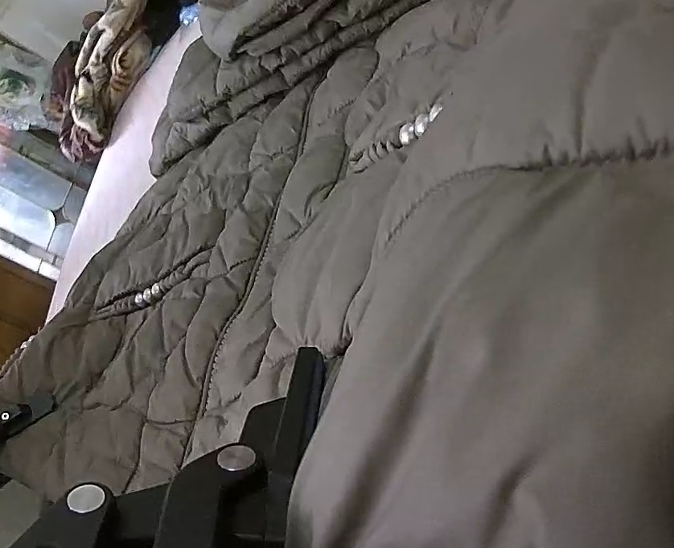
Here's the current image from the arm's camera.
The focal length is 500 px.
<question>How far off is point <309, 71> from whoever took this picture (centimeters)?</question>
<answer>roughly 33.2 cm</answer>
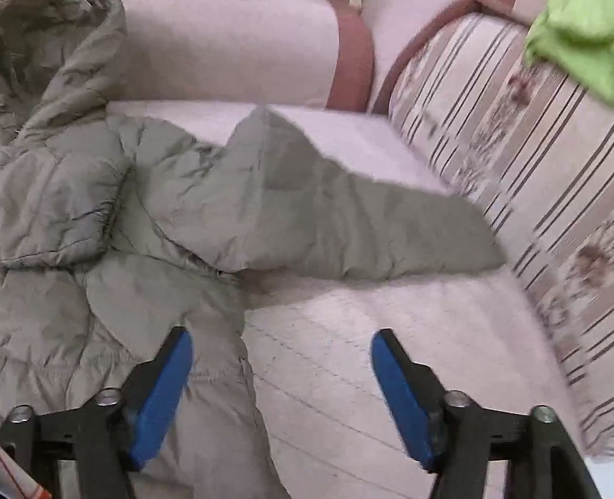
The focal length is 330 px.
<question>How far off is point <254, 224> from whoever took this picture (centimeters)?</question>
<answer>roughly 24.2 cm</answer>
